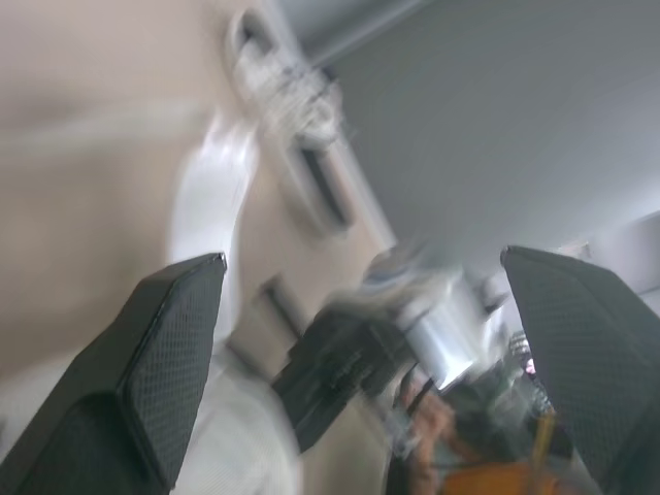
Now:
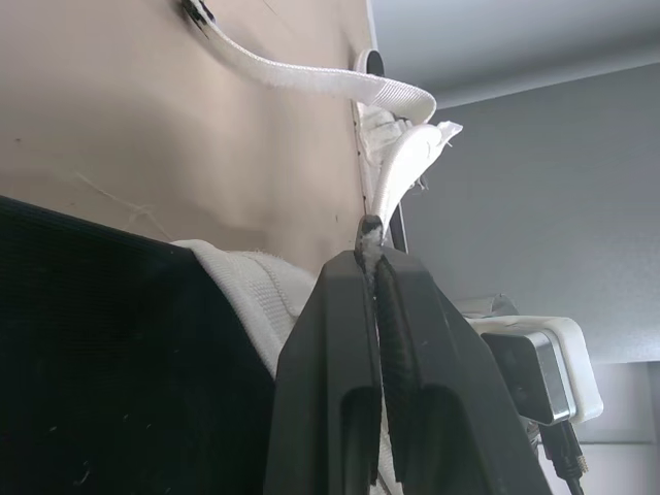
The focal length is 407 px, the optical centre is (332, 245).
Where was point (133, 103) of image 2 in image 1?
out of view
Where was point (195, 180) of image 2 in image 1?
[5, 295]
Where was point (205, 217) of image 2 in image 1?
[34, 325]
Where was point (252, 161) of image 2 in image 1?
[92, 230]
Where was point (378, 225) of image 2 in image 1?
moved
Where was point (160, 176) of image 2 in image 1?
out of view
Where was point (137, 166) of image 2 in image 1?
out of view
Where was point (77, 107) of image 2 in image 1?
out of view
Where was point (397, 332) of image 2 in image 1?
on the gripper
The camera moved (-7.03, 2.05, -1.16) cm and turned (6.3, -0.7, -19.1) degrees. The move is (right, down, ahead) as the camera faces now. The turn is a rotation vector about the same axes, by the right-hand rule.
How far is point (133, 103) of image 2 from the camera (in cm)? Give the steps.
In image 1: out of view, so can't triangulate
Estimated depth ≈ 14.0 cm
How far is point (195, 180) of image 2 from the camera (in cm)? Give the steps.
In image 1: (5, 295)
Lens distortion: too large to triangulate
Estimated depth ≈ 16.6 cm
